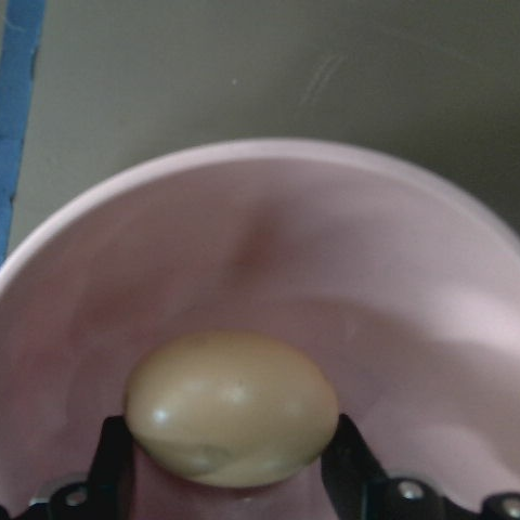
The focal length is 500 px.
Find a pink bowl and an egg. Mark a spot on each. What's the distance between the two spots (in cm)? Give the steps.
Pink bowl: at (336, 249), depth ~ 12.6 cm
Egg: at (230, 408), depth ~ 12.4 cm
Difference in the image plane ~ 4.8 cm
Depth difference = 12.6 - 12.4 = 0.2 cm
Distance = sqrt(difference in the image plane**2 + depth difference**2) = sqrt(4.8**2 + 0.2**2) = 4.8 cm
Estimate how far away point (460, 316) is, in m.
0.117
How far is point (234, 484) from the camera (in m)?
0.132
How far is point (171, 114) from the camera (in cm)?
13.9
